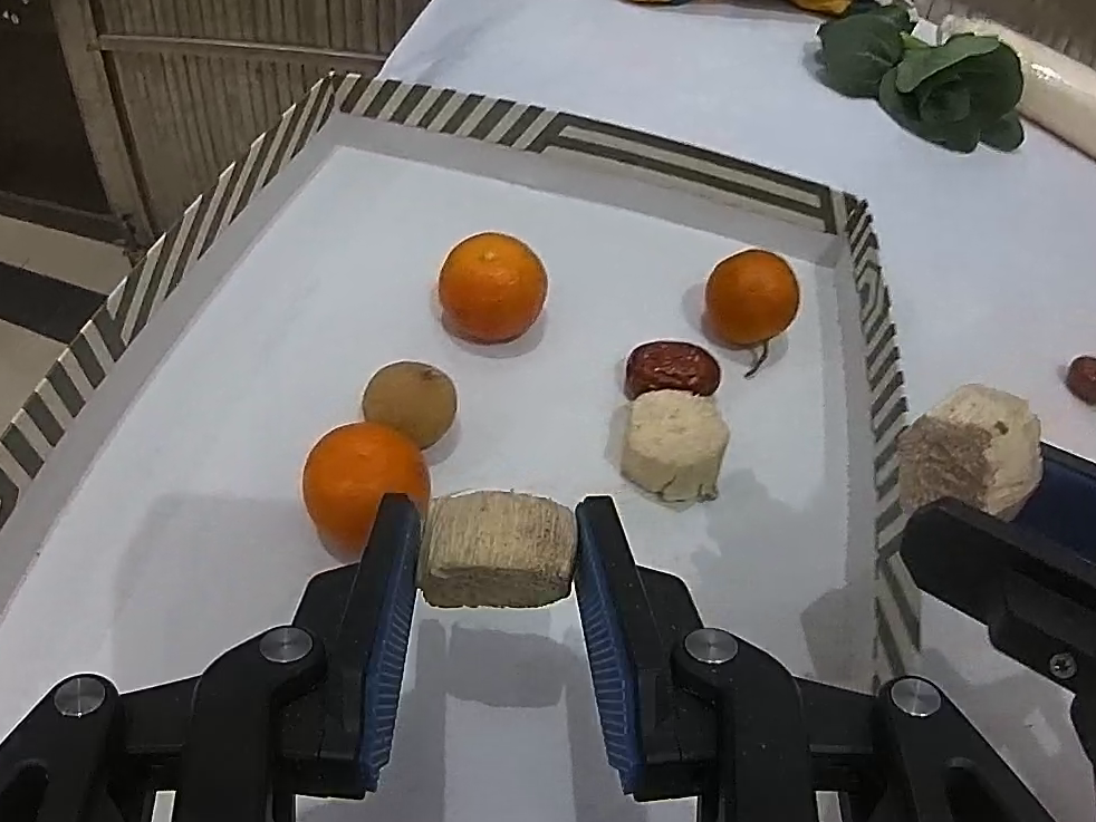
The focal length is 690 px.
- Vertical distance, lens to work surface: 16.5 cm
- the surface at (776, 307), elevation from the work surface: 2.4 cm
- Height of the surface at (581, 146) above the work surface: 2.3 cm
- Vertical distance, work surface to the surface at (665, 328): 0.0 cm
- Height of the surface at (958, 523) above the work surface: 8.3 cm
